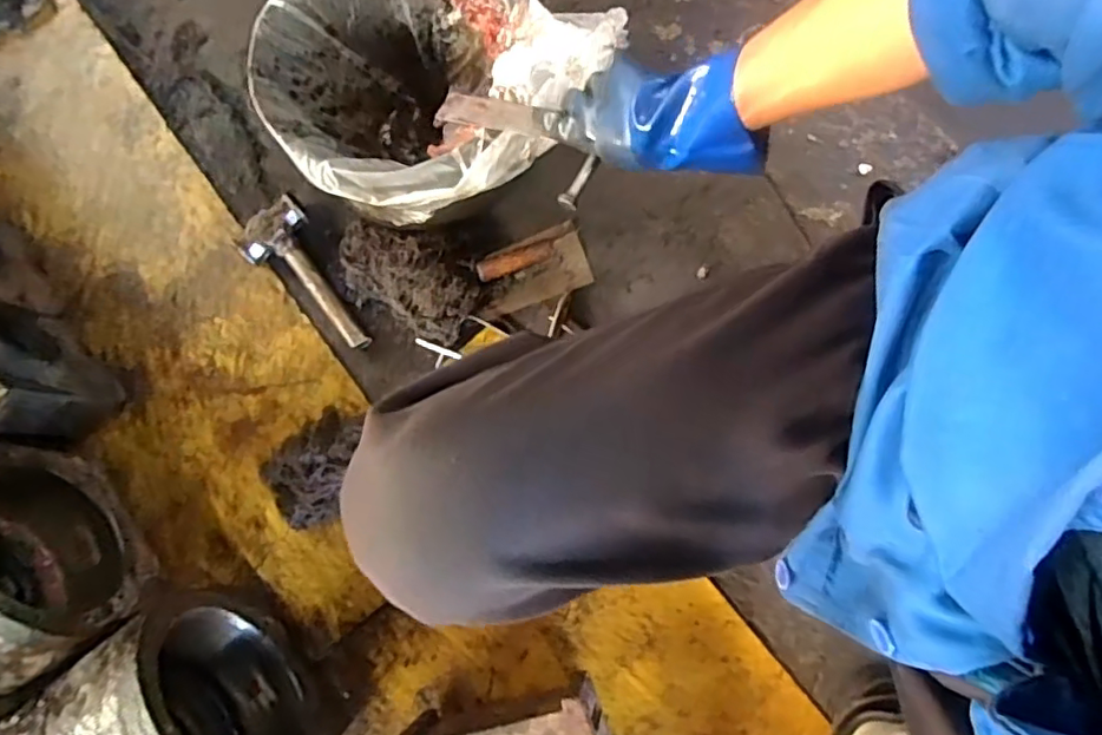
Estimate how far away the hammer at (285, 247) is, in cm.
83.8
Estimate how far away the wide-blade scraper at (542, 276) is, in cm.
82.4
